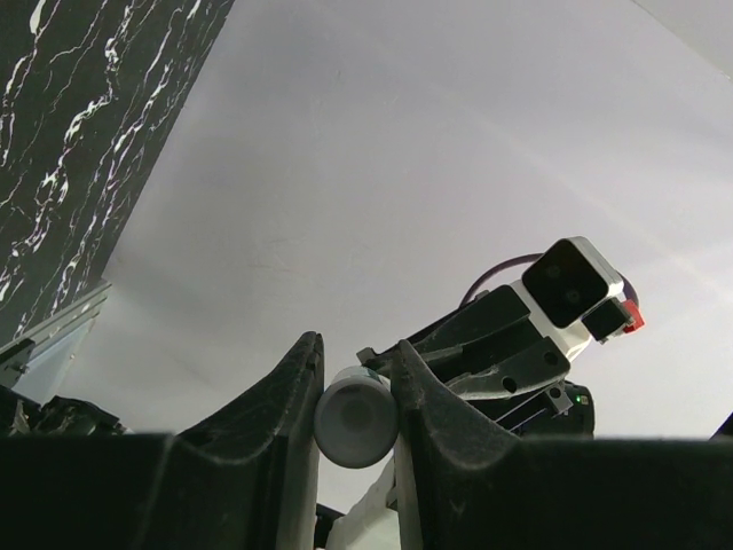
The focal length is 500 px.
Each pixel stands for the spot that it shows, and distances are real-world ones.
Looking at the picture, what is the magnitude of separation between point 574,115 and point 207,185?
0.530 meters

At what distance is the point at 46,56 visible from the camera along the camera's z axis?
13.13 inches

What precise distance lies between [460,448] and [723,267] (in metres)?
0.866

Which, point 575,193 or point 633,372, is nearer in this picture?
point 575,193

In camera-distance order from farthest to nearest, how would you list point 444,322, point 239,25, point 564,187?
point 564,187, point 239,25, point 444,322

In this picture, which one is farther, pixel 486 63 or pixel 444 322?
pixel 486 63

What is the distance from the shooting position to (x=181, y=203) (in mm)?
716

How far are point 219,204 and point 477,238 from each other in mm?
383

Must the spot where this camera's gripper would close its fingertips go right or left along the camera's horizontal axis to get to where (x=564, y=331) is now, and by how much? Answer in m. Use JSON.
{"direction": "right", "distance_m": 0.120}

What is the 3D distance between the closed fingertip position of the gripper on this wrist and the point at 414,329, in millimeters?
639

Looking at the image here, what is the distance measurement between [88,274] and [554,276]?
0.602 meters

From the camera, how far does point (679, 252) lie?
744 mm

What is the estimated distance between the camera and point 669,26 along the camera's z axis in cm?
66.3

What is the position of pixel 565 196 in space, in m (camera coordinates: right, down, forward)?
(0.292, -0.115, 0.727)

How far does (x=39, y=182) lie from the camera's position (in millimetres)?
415

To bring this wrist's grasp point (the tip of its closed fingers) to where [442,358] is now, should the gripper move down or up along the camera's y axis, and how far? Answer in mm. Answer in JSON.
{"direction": "down", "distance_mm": 23}

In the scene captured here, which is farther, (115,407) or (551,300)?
(115,407)

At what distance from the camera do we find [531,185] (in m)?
0.724

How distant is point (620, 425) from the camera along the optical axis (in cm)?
81.7

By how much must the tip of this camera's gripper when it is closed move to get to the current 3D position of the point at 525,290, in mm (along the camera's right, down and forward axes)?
(102, -10, 159)

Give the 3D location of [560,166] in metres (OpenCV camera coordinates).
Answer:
(0.281, -0.156, 0.716)

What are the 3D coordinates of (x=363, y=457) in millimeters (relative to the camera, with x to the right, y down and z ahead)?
(-1, 41, 111)

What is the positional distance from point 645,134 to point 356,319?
49.7cm

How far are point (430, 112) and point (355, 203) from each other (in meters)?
0.164

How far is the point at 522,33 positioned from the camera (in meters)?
0.673

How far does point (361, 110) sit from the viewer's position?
691 mm

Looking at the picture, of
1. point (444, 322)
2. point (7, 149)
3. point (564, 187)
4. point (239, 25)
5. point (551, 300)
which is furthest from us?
point (564, 187)
